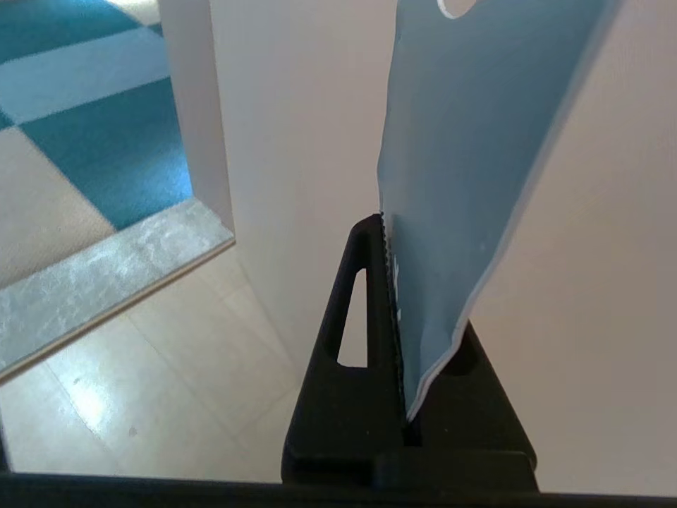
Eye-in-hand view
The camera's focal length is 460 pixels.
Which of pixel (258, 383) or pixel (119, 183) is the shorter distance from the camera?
Closer: pixel (258, 383)

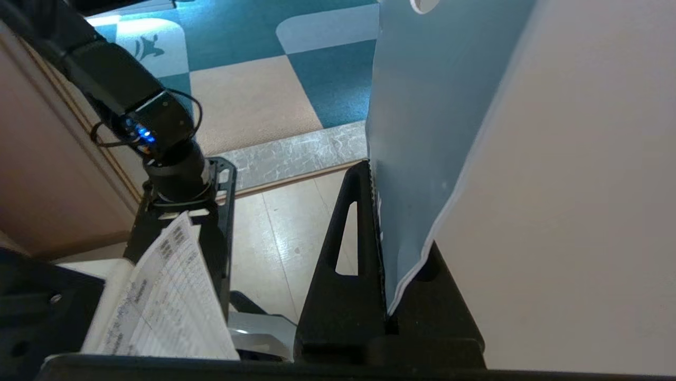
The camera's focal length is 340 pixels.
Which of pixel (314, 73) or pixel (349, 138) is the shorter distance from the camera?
Closer: pixel (349, 138)

